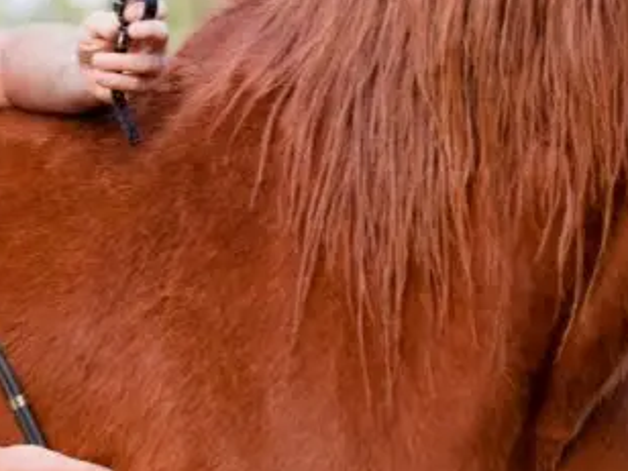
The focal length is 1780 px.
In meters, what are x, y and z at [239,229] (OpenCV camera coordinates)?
(-0.13, -0.01, 3.18)

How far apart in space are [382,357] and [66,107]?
2.77 ft

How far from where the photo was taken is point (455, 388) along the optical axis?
3.03 meters

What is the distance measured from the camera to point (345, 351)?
3.05m

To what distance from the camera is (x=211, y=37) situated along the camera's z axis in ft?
11.6

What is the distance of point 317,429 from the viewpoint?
2.99 m

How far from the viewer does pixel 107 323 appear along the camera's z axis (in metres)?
3.18

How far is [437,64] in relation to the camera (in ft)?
10.1

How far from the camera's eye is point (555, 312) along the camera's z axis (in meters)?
3.06

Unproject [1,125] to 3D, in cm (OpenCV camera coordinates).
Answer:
(-62, -22, 352)

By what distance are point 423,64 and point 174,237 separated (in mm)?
544

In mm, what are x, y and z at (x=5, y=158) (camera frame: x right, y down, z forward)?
(-599, -151, 3456)

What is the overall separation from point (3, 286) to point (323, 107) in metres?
0.68

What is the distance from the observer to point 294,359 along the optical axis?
9.99 ft

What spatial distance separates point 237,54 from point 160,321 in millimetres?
567

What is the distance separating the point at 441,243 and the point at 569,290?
234 mm

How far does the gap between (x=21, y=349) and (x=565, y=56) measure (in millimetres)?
1107

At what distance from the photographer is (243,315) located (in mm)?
3092
